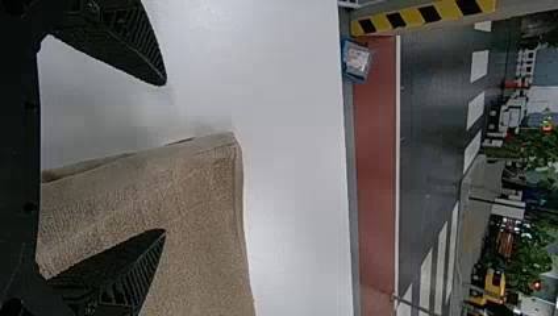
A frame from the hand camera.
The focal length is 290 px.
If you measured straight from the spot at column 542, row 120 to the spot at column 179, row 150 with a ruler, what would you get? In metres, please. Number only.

11.475

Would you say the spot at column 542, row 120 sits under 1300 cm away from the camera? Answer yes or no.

yes

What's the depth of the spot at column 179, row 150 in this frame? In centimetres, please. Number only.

22.9

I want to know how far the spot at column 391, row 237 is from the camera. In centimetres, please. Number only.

293.8

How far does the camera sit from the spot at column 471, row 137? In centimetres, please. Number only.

584.8

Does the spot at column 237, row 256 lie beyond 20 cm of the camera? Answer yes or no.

yes

